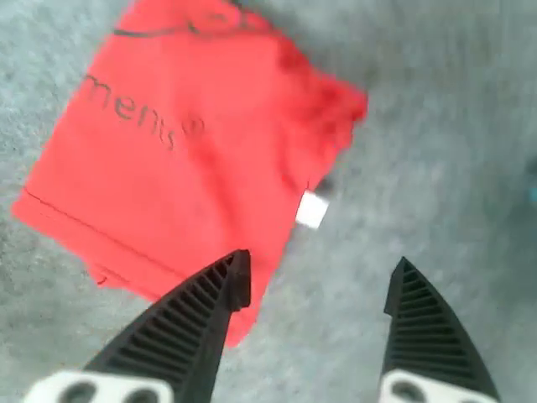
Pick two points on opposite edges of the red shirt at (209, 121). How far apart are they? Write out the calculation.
True size ≈ 18.1 cm
Edge pixels: (121, 286), (264, 21)
Size in pixels = √((264 − 121)² + (286 − 21)²) = 301 px
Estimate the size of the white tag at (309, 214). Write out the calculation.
True size ≈ 1.9 cm
Edge pixels: (305, 225), (317, 196)
Size in pixels = √((317 − 305)² + (225 − 196)²) = 31 px
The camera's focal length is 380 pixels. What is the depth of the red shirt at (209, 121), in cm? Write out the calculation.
Distance = focal length × true size / size in pixels = 380 × 18.1 / 301 = 22.9 cm
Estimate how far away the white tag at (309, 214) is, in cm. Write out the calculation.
Distance = focal length × true size / size in pixels = 380 × 1.9 / 31 = 23.3 cm
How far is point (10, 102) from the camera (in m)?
0.229
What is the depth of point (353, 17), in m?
0.203
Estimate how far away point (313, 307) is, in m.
0.234
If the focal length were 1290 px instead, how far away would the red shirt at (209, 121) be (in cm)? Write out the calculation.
Distance = focal length × true size / size in pixels = 1290 × 18.1 / 301 = 77.6 cm
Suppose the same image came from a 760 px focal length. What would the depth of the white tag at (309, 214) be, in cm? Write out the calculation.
Distance = focal length × true size / size in pixels = 760 × 1.9 / 31 = 46.6 cm
